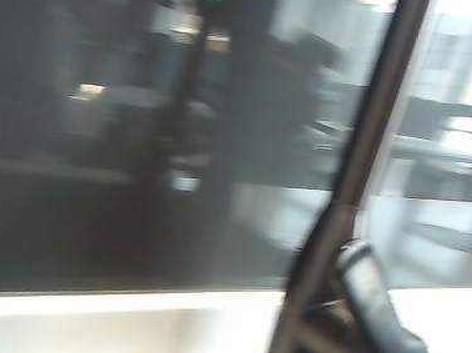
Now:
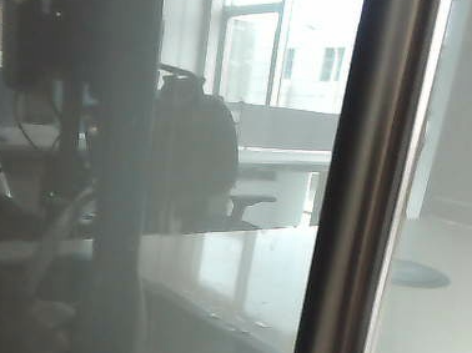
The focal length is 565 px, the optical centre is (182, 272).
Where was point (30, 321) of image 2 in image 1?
[178, 161]
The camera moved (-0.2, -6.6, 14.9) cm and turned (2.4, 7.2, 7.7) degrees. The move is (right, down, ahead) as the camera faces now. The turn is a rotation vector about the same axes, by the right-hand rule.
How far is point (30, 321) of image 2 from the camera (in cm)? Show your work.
Same point in image 1: (178, 161)
Lens distortion: small
With the camera's turn undone = (178, 161) rotated by (-2.4, -7.2, -7.7) degrees = (94, 191)
Parallax in y = 191 - 321 = -130 px
Pixels from centre = 191 - 272 = -81 px
Depth = (focal length · move down - pixels from centre · move ahead) / parallax = (565 · (-6.6) - (-81) · 14.9) / (-130) = (-3729 - (-1206.9)) / (-130) = -2522.1 / (-130) = 19.4 cm
